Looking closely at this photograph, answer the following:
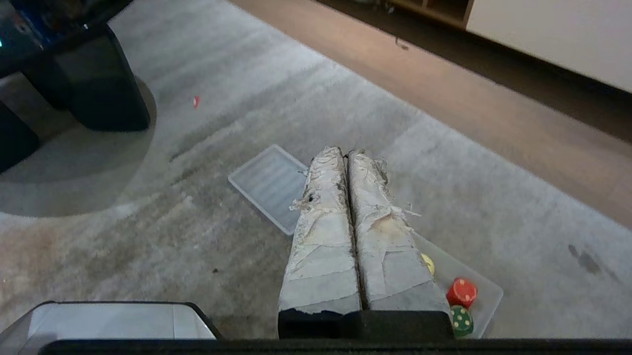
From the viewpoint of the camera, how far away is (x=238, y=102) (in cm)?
112.1

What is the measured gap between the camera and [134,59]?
1344 mm

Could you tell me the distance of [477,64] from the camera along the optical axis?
118.5cm

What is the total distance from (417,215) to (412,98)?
0.47 metres

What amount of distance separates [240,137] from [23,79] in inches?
40.14

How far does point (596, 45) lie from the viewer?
88.6cm

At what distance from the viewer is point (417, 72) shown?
1181 mm

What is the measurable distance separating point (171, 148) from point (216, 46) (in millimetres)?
601

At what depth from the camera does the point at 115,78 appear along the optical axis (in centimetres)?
89.0

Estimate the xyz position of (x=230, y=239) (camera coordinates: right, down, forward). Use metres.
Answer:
(-0.216, 0.149, 0.797)

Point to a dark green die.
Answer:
[461, 320]

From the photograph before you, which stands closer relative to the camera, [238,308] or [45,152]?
[238,308]

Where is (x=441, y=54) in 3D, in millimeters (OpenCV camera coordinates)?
(491, -492, 1241)

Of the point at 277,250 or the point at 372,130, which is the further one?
the point at 372,130

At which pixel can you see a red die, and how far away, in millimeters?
(461, 292), 635 millimeters

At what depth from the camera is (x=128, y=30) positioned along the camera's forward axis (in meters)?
1.50

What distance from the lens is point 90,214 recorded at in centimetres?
86.9

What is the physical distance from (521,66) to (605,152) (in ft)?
1.43

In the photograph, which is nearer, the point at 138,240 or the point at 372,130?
the point at 138,240
